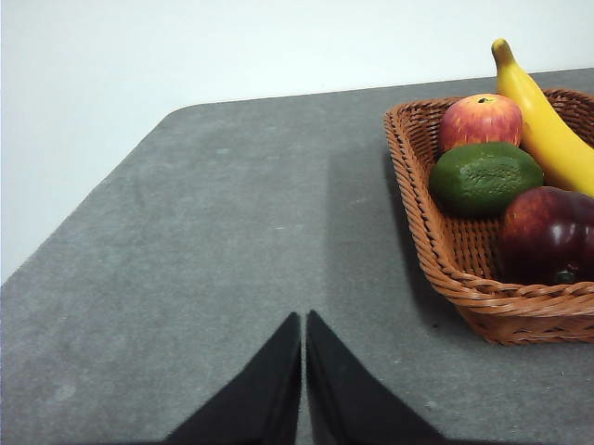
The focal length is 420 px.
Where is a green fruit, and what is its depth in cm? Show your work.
Pixel: (475, 180)
Endpoints: (486, 143), (486, 216)
Size in the image = 216 - 143 = 73 px
Physical size: about 5.6 cm
Distance = focal length * physical size / size in the image = 420 * 5.6 / 73 = 32.2 cm
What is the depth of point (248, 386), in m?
0.083
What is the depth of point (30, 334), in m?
0.294
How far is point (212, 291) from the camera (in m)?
0.311
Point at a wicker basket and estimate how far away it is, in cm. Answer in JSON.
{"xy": [506, 312], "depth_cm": 19.6}
